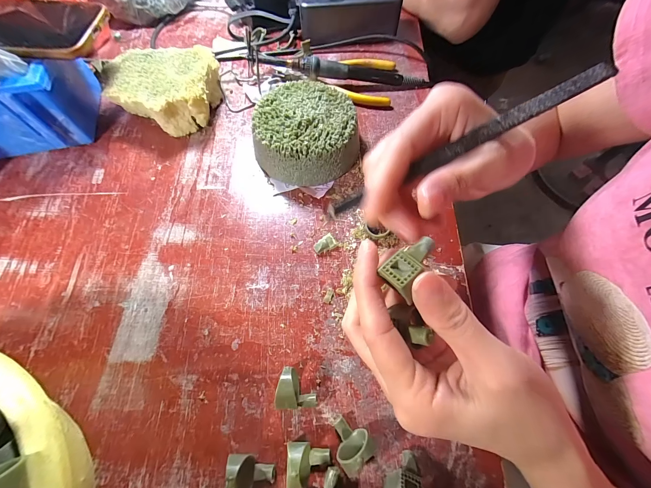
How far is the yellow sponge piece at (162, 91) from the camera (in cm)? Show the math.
Edges: (103, 92), (222, 92)
True size ≈ 13.6 cm
Apparent size = 222 - 103 = 119 px
Focal length ≈ 270 px
Distance from the camera = focal length * true size / apparent size = 270 * 13.6 / 119 = 30.9 cm
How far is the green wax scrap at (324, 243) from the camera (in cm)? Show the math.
Edges: (314, 251), (334, 238)
True size ≈ 2.2 cm
Apparent size = sqrt((334 - 314)^2 + (251 - 238)^2) = 24 px
Distance from the camera = focal length * true size / apparent size = 270 * 2.2 / 24 = 24.8 cm
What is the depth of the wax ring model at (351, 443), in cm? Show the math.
Edges: (345, 419), (349, 478)
True size ≈ 3.8 cm
Apparent size = sqrt((349 - 345)^2 + (478 - 419)^2) = 59 px
Distance from the camera = focal length * true size / apparent size = 270 * 3.8 / 59 = 17.4 cm
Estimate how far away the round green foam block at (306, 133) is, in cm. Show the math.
Edges: (252, 133), (359, 133)
True size ≈ 11.0 cm
Apparent size = 359 - 252 = 107 px
Distance from the camera = focal length * true size / apparent size = 270 * 11.0 / 107 = 27.8 cm
